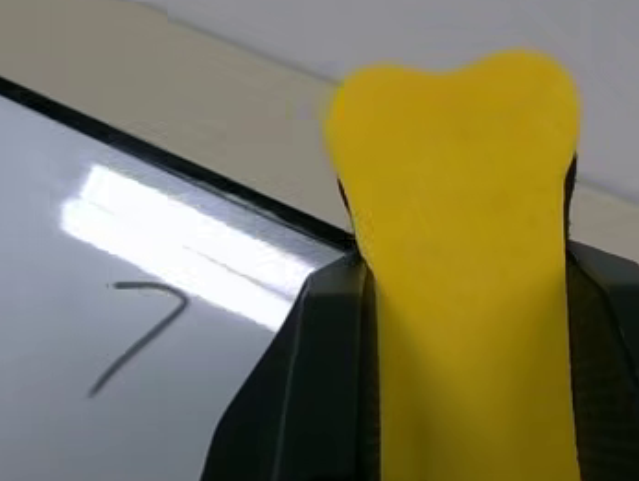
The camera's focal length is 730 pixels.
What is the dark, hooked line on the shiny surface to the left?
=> A hand-drawn pen stroke
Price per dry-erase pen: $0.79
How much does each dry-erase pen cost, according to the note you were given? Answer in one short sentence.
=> Each dry-erase pen costs $0.79.
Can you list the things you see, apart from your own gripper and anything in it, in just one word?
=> Whiteboard
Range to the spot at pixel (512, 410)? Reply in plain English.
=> Maybe 8.9cm.
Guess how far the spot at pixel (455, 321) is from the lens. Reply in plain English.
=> That's 9.1cm.
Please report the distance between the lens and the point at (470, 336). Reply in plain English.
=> It's 9.0cm away.
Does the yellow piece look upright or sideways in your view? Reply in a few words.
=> Upright in view
